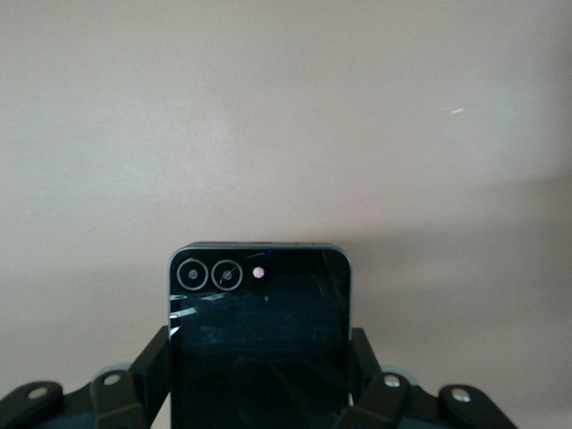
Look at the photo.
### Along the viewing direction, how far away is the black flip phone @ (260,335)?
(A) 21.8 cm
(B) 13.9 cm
B

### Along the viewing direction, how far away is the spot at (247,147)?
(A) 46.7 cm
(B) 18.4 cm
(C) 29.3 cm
C

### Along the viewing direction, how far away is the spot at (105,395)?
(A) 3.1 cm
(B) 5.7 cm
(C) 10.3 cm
C

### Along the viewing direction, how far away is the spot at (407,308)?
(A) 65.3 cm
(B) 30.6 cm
B

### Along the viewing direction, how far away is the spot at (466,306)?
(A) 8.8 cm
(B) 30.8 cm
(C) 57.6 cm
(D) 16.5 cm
B

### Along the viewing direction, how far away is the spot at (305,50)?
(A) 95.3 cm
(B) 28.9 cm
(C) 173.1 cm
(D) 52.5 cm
B

